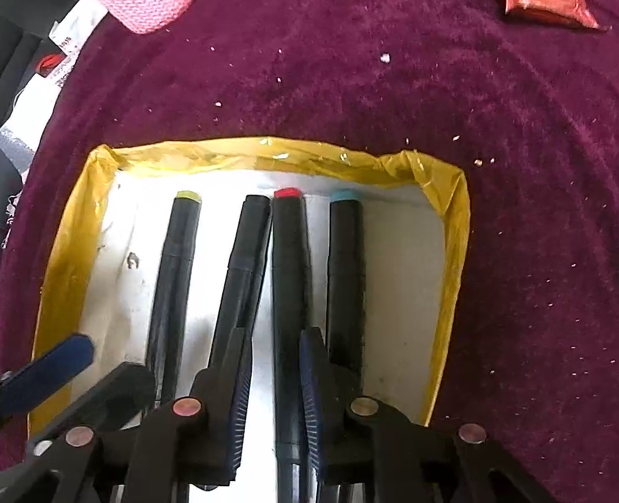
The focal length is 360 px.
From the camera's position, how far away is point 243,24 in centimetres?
21.6

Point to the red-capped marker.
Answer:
[291,330]

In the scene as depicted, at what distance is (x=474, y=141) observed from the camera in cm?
15.4

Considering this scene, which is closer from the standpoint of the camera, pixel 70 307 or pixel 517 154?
pixel 517 154

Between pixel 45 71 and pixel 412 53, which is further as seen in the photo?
pixel 45 71

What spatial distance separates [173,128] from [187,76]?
4.4 centimetres

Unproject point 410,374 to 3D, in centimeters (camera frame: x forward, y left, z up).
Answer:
(13.2, -4.1, -4.9)

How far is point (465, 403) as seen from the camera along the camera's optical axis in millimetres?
131

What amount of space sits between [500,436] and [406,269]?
0.087 m

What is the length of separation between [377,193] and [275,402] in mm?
96

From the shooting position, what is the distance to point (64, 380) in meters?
0.130

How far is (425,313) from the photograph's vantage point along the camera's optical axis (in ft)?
0.447

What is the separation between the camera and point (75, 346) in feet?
0.450

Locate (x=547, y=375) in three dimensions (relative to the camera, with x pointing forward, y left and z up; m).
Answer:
(0.123, -0.105, -0.053)

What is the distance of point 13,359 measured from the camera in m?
0.219

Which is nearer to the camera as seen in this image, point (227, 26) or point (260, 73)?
point (260, 73)

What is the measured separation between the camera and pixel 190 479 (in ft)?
0.206

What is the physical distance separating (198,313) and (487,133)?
16.7 centimetres
